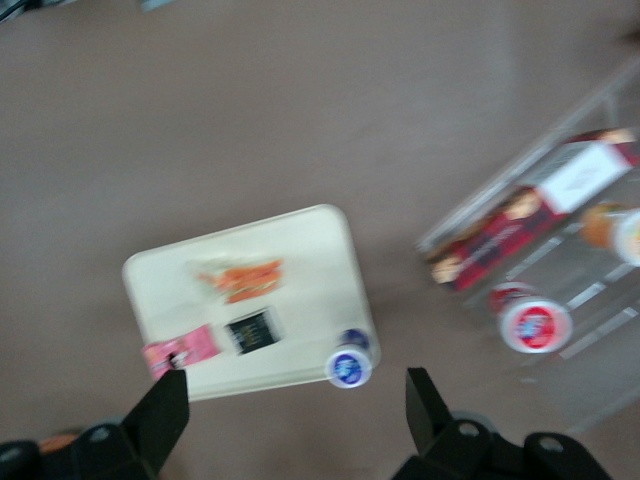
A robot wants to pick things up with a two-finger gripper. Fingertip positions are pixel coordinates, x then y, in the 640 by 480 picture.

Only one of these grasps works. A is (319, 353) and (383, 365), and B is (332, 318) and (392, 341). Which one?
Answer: A

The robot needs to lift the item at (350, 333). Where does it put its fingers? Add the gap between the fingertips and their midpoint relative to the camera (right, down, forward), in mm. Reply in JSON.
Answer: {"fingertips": [[324, 351], [378, 367]], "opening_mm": 77, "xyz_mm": [37, 165, 535]}

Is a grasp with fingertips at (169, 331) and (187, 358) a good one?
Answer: Yes

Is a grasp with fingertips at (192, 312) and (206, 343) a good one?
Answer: No

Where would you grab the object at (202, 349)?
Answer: [[166, 328], [180, 363]]

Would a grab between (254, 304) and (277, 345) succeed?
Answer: Yes

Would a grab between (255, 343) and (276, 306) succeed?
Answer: No

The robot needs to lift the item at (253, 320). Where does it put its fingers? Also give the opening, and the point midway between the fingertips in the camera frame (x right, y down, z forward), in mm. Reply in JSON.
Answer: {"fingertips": [[246, 307], [266, 349]], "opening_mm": 74, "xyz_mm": [-108, 139, 611]}

